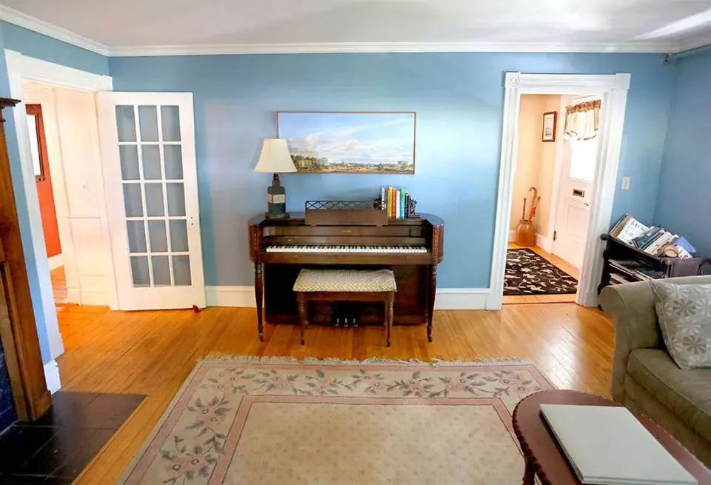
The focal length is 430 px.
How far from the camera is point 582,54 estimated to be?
3410mm

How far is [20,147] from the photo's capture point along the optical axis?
2.56 m

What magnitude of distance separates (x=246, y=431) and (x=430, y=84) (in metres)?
2.85

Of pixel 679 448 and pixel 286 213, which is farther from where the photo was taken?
pixel 286 213

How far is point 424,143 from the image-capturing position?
356 centimetres

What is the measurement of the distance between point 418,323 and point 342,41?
2.32 m

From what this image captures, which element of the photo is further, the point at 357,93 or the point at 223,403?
the point at 357,93

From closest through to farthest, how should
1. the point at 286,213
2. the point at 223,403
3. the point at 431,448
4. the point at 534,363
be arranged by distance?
the point at 431,448 < the point at 223,403 < the point at 534,363 < the point at 286,213

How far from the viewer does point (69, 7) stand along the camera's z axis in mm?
2424

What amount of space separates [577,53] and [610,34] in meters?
0.37

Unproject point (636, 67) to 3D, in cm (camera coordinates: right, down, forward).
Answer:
(228, -142, 345)

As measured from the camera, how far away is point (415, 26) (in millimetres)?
2857

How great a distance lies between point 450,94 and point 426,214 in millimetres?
998

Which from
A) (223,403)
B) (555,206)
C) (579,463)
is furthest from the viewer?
(555,206)

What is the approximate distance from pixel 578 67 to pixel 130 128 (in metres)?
3.73

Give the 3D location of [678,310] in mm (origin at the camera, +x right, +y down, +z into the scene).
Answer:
(1561, 329, 2053)

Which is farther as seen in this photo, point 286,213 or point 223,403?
point 286,213

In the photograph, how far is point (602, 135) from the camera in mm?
3600

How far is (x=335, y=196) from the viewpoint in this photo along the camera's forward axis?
367cm

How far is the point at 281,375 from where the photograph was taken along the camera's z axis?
277cm

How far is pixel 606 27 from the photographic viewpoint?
2.83 metres

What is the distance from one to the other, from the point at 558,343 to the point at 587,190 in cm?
242

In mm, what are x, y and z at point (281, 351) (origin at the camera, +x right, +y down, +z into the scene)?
(-539, 796, 3109)
